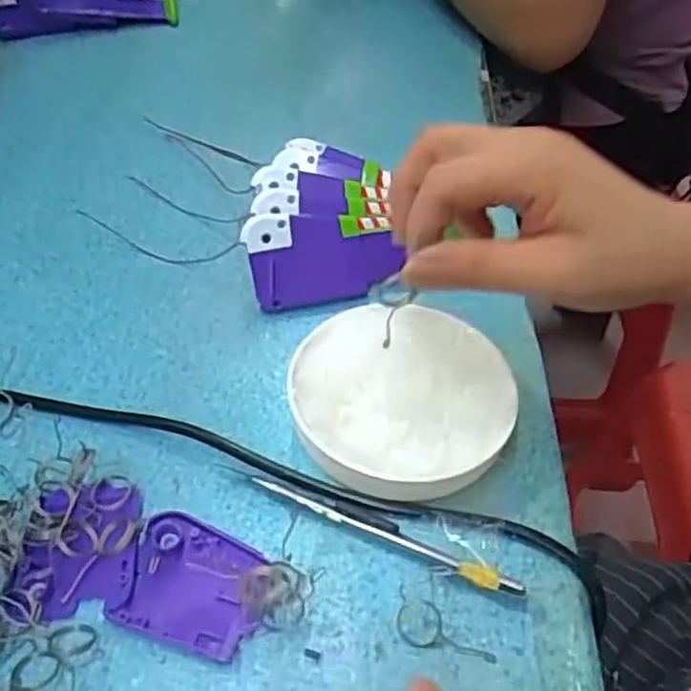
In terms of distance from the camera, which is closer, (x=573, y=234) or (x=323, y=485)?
(x=573, y=234)

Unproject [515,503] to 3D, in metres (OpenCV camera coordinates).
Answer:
(0.078, 0.073, 0.334)

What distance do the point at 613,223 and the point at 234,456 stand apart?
194 millimetres

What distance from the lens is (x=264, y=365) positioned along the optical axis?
0.385 m

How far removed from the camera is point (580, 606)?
12.10 inches

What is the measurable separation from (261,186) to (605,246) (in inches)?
8.79

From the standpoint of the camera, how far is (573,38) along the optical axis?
60.1cm

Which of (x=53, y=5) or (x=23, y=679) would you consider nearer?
(x=23, y=679)

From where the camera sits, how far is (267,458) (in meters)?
0.347

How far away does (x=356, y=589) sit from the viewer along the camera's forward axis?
30.6 cm

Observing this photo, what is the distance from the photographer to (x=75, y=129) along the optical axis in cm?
52.4

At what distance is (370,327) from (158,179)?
206 mm

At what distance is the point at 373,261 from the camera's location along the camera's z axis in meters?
0.410

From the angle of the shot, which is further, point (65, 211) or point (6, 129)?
point (6, 129)

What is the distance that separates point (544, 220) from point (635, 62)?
1.630ft

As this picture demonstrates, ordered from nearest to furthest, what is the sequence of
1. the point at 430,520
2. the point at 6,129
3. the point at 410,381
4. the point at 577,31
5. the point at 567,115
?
the point at 430,520 → the point at 410,381 → the point at 6,129 → the point at 577,31 → the point at 567,115

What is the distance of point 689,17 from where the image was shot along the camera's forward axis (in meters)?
0.669

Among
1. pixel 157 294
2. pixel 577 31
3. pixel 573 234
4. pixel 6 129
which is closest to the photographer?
pixel 573 234

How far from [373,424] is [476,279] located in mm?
97

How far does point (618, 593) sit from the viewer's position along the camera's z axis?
44.2 cm

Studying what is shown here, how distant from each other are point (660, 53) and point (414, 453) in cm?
53.9

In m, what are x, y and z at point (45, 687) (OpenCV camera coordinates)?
(-0.115, 0.131, 0.278)

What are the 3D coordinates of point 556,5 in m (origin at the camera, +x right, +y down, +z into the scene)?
(0.167, -0.269, 0.575)
